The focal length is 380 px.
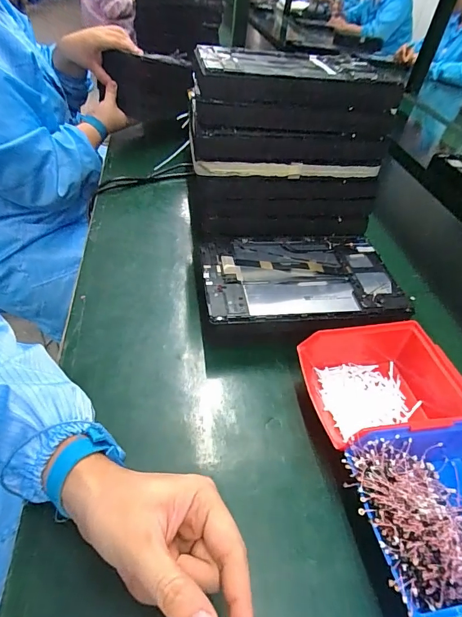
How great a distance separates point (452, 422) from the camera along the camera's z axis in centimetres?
31.8

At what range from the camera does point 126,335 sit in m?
0.446

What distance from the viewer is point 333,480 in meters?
0.347

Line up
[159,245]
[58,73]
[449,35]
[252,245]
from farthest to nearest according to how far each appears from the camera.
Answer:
[449,35]
[58,73]
[159,245]
[252,245]

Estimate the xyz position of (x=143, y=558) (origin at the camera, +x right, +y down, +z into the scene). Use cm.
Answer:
(-4.9, 14.0, 21.2)

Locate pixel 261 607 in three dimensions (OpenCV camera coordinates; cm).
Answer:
(2.2, 21.7, 27.4)

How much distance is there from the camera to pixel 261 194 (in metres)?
0.508

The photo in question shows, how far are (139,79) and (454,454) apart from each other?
810 mm

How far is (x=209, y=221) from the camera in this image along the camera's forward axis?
53.6 centimetres

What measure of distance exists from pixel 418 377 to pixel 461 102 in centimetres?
141.6

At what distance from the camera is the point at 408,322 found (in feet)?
1.321

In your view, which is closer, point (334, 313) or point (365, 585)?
point (365, 585)

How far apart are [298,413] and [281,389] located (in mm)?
30

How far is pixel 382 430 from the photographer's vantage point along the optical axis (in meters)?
0.314

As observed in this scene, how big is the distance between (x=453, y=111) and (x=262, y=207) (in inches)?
54.19

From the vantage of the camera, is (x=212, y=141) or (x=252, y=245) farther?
(x=252, y=245)

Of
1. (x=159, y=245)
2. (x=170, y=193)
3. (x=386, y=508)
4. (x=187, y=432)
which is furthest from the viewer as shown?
(x=170, y=193)

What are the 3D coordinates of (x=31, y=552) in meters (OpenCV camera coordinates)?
(-0.150, 0.184, 0.285)

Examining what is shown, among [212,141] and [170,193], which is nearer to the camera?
[212,141]

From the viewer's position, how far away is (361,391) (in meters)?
0.405

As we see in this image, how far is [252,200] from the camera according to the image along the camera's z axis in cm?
51.3

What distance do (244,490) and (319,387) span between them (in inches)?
5.09

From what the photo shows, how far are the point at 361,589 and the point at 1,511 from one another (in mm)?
404
